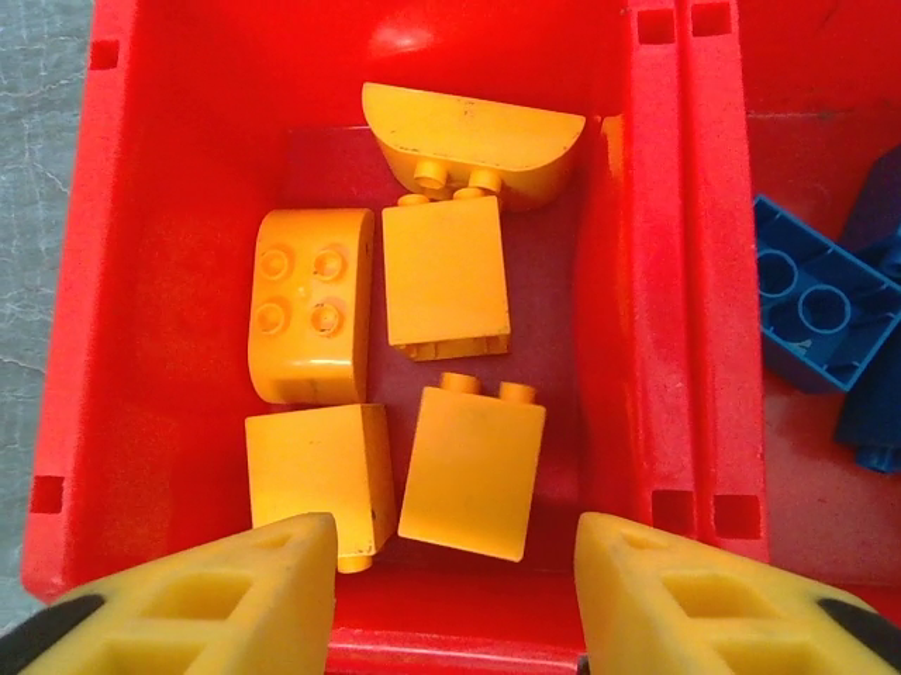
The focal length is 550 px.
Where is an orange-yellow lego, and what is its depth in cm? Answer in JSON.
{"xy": [307, 343], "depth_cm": 15.7}
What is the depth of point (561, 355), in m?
0.170
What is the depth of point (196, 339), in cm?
13.6
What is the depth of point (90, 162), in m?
0.112
